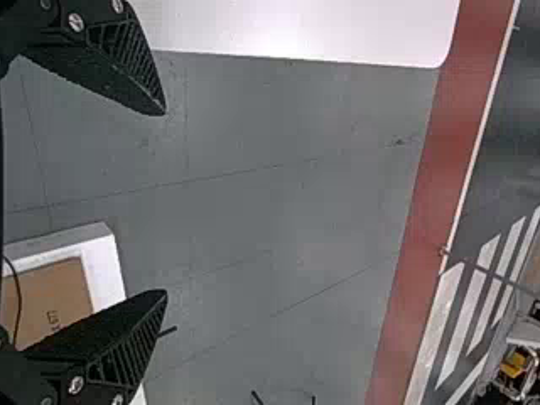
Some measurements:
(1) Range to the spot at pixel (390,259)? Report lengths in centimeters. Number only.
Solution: 247
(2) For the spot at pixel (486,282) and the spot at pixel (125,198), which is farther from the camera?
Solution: spot at pixel (486,282)
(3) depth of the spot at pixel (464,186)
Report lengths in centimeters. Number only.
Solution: 289
